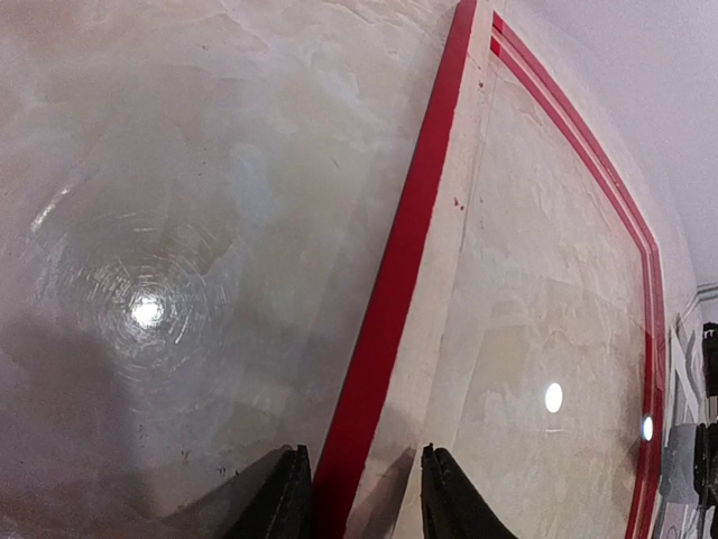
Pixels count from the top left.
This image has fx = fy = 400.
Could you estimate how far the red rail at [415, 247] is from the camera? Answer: Roughly 5.0 inches from the viewpoint.
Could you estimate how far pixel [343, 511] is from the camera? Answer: Roughly 3.5 inches from the viewpoint.
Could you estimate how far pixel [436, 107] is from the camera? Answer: Roughly 6.4 inches from the viewpoint.
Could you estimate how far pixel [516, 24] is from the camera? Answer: Roughly 11.3 inches from the viewpoint.
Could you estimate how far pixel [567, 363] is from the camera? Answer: Roughly 7.7 inches from the viewpoint.
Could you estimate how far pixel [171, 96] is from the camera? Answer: Roughly 3.9 inches from the viewpoint.
